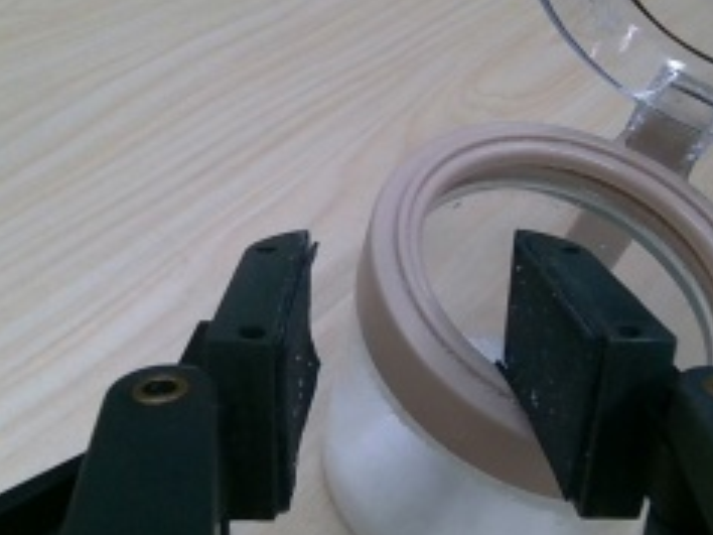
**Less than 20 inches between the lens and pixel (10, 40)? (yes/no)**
yes

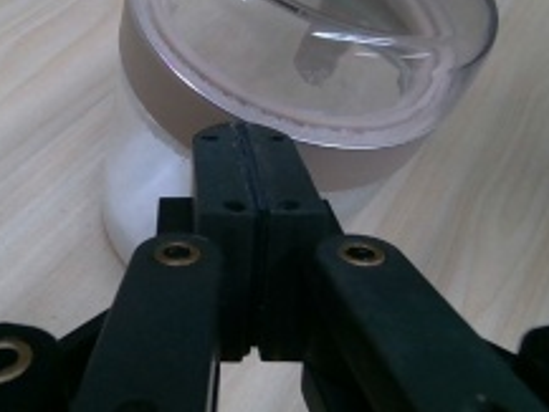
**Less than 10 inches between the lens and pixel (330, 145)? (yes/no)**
yes

